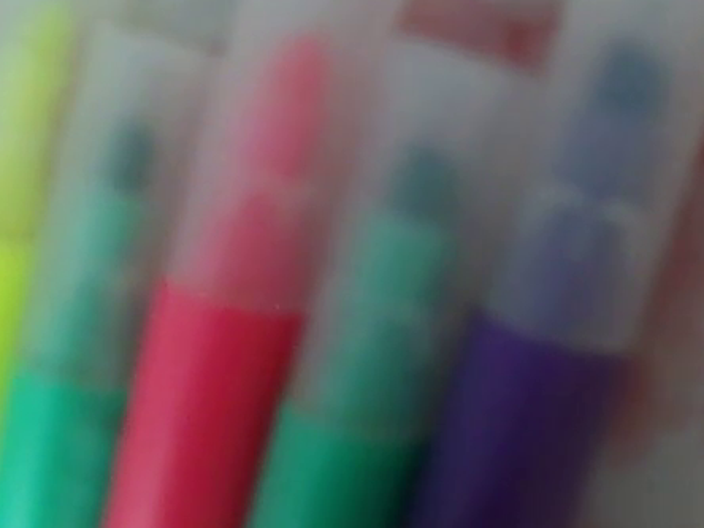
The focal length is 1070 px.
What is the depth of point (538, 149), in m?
0.096
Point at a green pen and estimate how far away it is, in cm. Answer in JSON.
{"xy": [417, 233], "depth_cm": 9.7}
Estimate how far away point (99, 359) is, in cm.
10.4
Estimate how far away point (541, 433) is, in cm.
9.3
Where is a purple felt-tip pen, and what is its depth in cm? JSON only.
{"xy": [650, 24], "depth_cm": 9.7}
